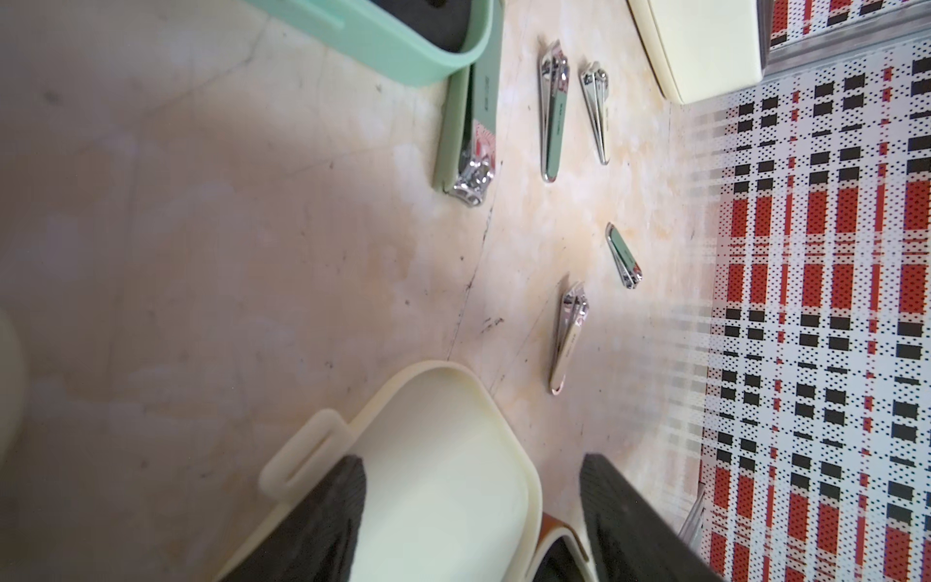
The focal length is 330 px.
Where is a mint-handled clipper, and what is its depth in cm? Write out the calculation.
Pixel: (463, 170)
Opposite edges: (446, 97), (496, 105)
Apparent size = √((496 − 446)² + (105 − 97)²) = 51 px
Real size ≈ 1.8 cm
Distance from the camera = focal length × real size ÷ apparent size = 330 × 1.8 ÷ 51 = 11.6 cm
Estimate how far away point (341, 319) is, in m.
0.09
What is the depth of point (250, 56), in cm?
7.4
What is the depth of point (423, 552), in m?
0.11
